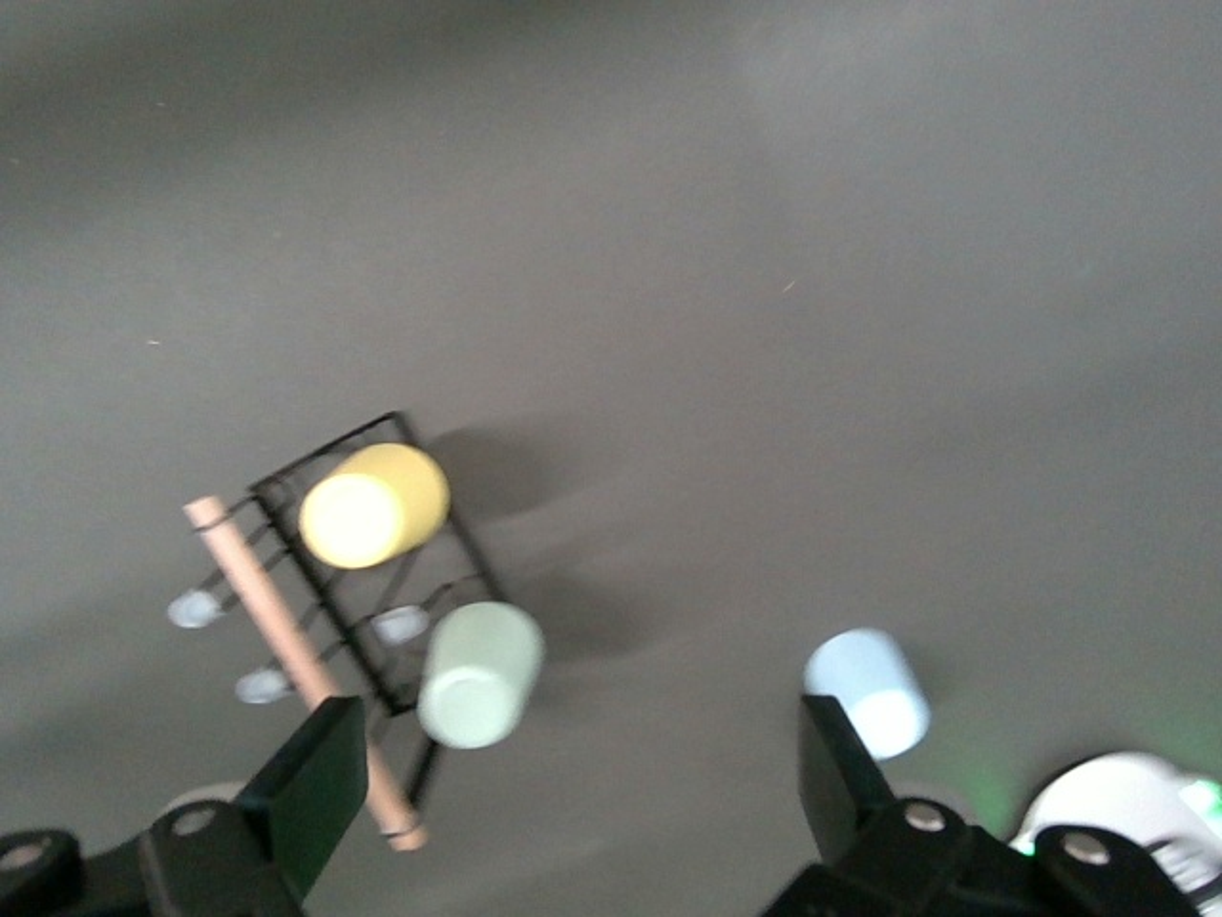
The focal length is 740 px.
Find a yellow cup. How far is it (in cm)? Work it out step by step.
Pixel: (384, 501)
Edges: (349, 458), (398, 555)
Size in the image = √((398 − 349)² + (555 − 458)²) = 109 px
Real size ≈ 7.0 cm
Depth = focal length × real size / size in the image = 740 × 7.0 / 109 = 47.5 cm
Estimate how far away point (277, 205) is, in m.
0.533
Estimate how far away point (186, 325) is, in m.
0.552
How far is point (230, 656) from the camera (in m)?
0.620
